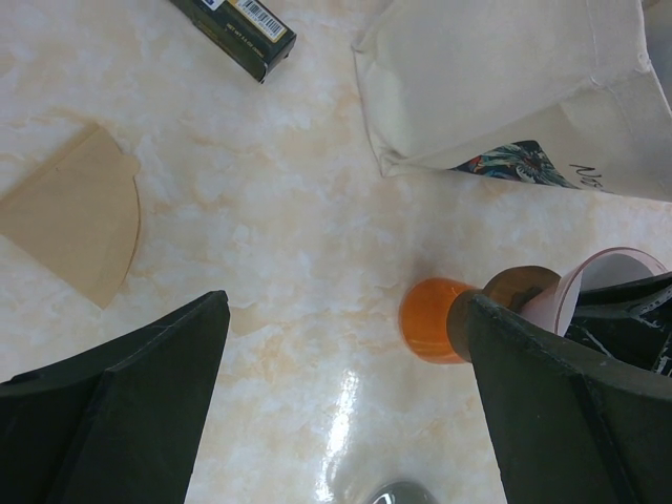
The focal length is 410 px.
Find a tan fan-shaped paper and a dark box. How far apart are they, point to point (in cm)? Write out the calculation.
Tan fan-shaped paper: pixel (74, 215), depth ≈ 33.9 cm
Dark box: pixel (236, 32), depth ≈ 35.9 cm
Difference in the image plane ≈ 20.9 cm
Depth difference = 35.9 - 33.9 = 2.0 cm
Total distance = √(difference in the image plane² + depth difference²) = √(20.9² + 2.0²) = 21.0 cm
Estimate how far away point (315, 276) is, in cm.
40.4
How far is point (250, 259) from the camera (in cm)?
38.5
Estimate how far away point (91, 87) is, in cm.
35.4
